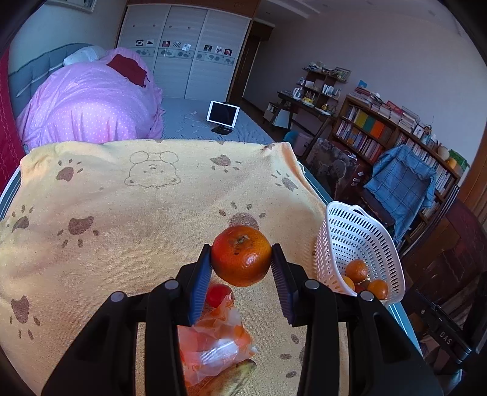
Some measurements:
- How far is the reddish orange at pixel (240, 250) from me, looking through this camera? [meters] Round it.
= 0.10
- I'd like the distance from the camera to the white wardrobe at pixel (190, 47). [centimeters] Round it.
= 245
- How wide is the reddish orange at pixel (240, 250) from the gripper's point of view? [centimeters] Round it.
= 4
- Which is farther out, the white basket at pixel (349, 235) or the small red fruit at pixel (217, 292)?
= white basket
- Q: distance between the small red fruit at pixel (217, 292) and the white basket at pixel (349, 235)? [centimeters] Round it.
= 26
